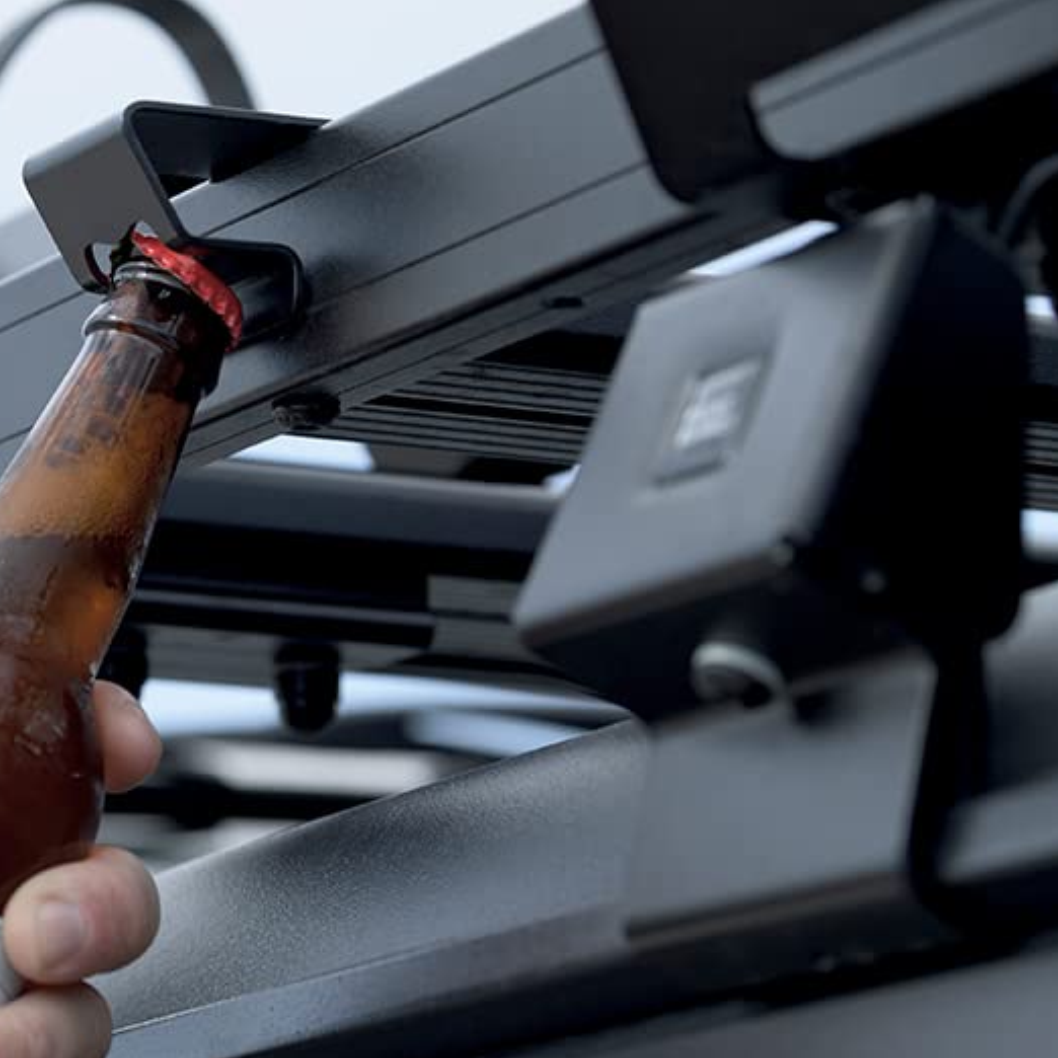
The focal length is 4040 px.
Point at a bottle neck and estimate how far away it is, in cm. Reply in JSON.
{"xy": [90, 481], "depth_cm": 83.9}
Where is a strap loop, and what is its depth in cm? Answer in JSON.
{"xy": [13, 41], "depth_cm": 101.5}
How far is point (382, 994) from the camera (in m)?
0.76
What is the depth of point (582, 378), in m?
0.87
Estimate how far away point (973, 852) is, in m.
0.66
